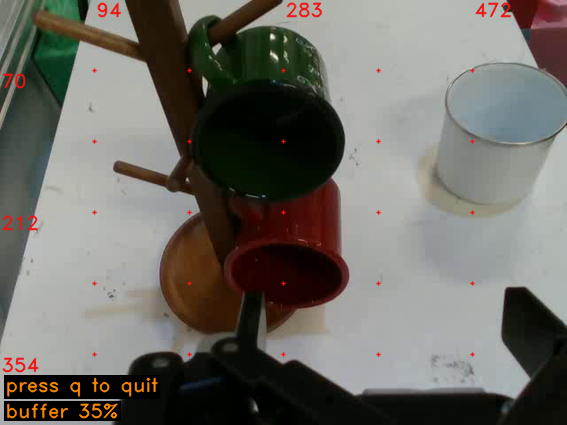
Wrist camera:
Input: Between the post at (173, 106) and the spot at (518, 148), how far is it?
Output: 30.7 cm
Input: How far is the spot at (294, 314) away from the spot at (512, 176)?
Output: 23.9 cm
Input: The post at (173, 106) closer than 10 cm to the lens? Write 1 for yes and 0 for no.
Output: 0
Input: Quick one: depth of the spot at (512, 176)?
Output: 50.1 cm
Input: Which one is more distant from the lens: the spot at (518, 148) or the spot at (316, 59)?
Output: The spot at (518, 148)
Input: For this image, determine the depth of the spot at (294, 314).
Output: 49.7 cm
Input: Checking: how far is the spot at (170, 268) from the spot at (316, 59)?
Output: 27.5 cm
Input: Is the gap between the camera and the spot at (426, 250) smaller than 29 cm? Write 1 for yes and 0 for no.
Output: 0
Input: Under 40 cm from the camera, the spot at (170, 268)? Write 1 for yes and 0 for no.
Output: 0
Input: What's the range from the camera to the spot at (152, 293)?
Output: 52.2 cm
